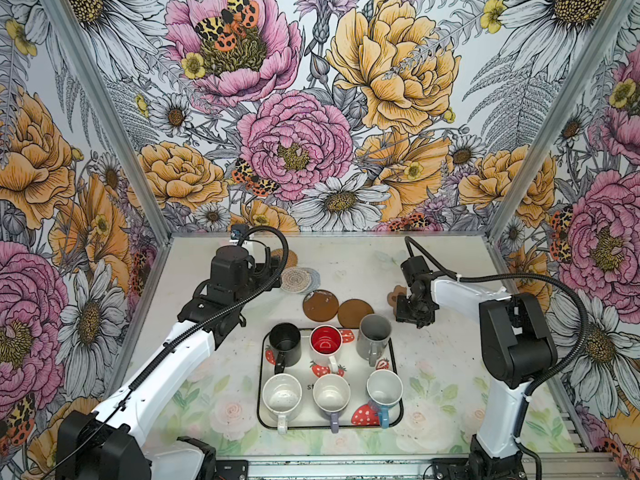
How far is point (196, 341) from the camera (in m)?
0.522
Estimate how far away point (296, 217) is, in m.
1.235
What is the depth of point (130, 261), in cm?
106.3
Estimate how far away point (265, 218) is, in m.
1.243
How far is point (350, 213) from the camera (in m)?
1.227
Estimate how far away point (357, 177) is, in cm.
111.1
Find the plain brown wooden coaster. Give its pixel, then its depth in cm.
(351, 312), 103.2 cm
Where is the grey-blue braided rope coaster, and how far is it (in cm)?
(315, 275), 112.2 cm
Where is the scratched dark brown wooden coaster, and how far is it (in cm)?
(321, 305), 104.1 cm
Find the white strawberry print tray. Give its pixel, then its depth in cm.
(334, 379), 81.0 cm
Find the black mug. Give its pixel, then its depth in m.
(285, 339), 0.949 m
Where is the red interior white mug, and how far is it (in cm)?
(325, 341), 95.2 cm
